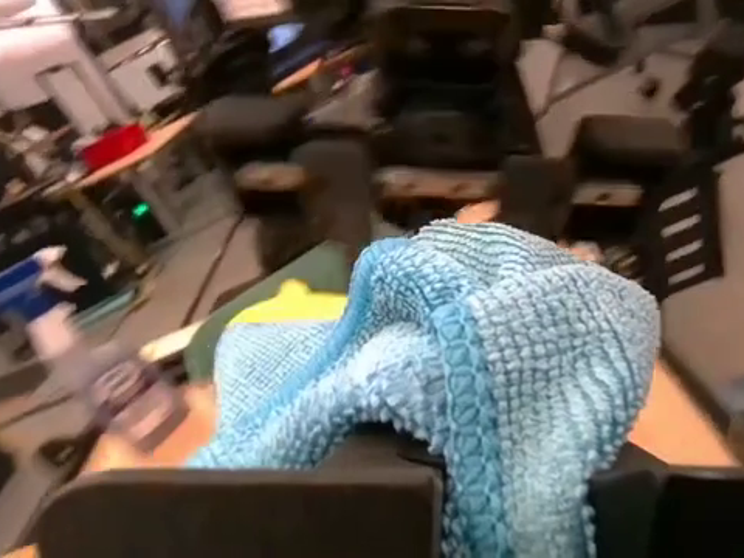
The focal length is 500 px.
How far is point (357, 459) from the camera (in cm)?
6.0
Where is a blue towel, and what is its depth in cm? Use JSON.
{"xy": [489, 347], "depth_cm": 7.2}
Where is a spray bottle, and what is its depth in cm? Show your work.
Position in the image: (137, 405)
Opposite edges: (14, 266), (158, 444)
Span in the image = √((158 - 14)² + (444 - 266)²) = 229 px
Real span ≈ 28.6 cm
Depth = focal length · real span / span in the image = 500 · 28.6 / 229 = 62.4 cm
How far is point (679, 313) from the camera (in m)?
1.627
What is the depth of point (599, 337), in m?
0.077
